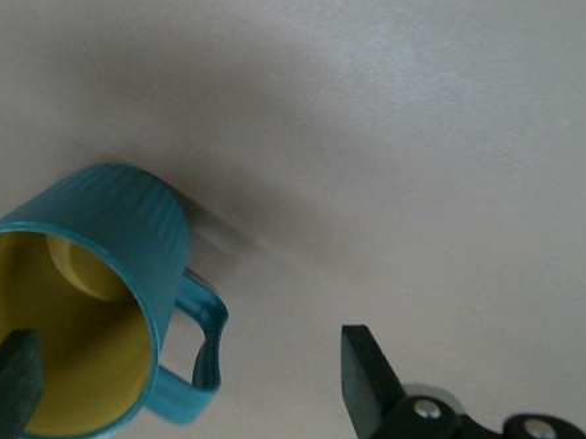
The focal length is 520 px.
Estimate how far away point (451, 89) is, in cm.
23.1
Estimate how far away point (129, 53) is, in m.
0.24
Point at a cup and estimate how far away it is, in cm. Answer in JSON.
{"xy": [84, 265], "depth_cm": 25.6}
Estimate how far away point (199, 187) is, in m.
0.25
